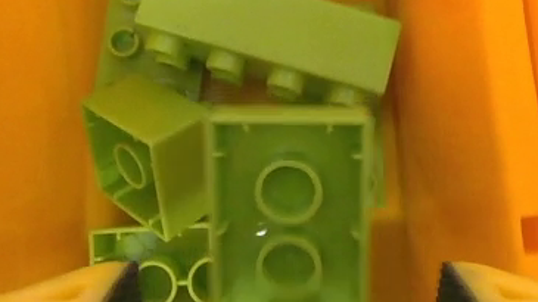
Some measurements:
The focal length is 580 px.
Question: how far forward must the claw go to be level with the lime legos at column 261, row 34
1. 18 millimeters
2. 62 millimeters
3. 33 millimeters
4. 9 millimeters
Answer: 2.

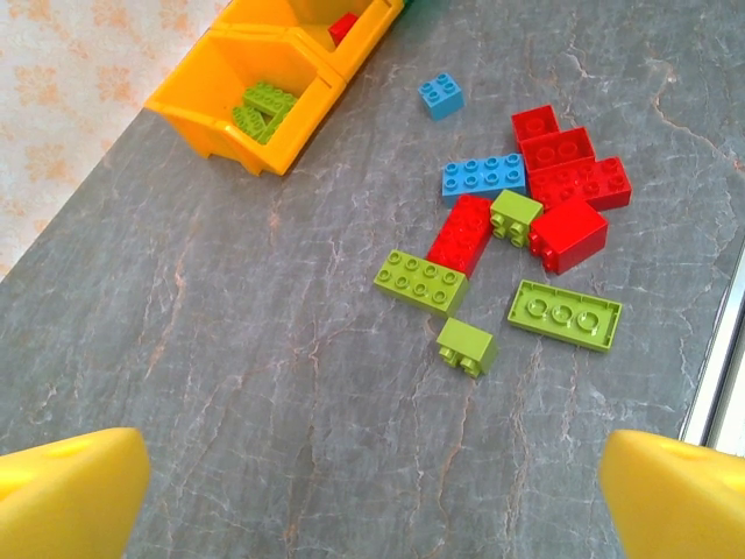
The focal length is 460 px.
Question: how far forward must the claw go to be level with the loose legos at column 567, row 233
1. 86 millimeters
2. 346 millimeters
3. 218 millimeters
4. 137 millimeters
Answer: 3.

